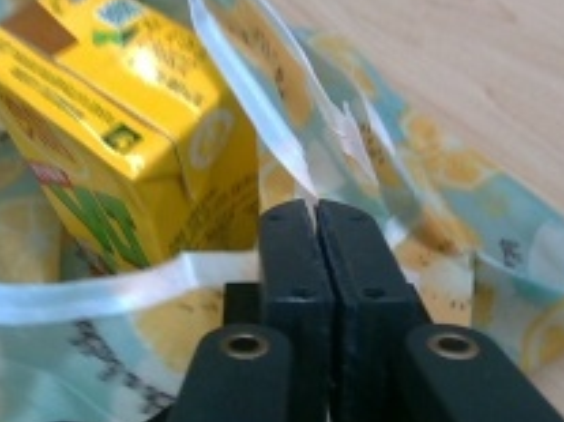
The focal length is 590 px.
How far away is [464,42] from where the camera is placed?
286 millimetres

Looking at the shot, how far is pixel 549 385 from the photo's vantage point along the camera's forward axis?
194 millimetres

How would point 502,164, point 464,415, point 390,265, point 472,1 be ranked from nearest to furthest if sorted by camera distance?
point 464,415
point 390,265
point 502,164
point 472,1

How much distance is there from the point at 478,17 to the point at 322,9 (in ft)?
0.252

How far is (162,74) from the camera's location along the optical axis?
12.0 cm

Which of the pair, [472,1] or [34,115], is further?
[472,1]

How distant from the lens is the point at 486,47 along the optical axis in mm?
283

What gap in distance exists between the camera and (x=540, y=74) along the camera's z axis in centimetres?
27.2

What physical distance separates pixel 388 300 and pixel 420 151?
17.1cm

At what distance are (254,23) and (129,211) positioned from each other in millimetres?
50

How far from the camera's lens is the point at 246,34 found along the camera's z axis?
0.128 meters

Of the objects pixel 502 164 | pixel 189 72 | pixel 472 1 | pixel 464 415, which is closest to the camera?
pixel 464 415

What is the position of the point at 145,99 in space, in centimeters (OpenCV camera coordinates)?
(-2.9, -2.3, 12.3)

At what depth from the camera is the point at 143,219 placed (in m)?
0.124

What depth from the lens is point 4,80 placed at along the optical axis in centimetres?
12.8

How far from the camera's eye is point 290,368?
6.6 centimetres

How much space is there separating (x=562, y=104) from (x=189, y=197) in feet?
0.673

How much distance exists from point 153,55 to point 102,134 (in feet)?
0.063

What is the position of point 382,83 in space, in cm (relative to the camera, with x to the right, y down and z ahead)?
(4.5, -5.8, 27.0)

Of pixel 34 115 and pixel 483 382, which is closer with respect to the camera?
pixel 483 382

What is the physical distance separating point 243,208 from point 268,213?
0.163 feet

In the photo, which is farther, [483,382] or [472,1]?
[472,1]

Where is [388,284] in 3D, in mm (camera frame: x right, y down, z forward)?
(14, 10, 80)
